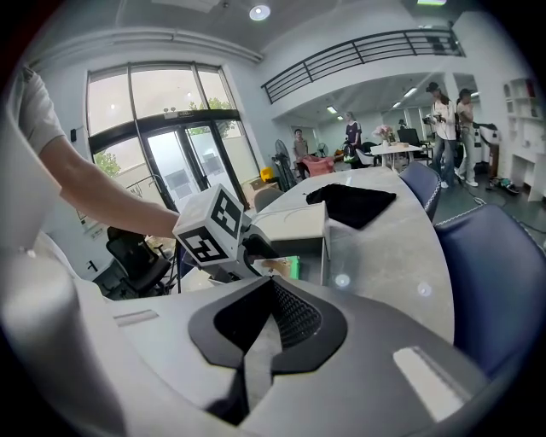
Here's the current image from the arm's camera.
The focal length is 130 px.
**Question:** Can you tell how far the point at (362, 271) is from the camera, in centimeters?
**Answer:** 19.9 cm

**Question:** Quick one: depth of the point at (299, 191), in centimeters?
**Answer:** 77.0 cm

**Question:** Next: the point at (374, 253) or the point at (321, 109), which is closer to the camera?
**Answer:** the point at (374, 253)

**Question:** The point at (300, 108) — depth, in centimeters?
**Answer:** 330.5 cm

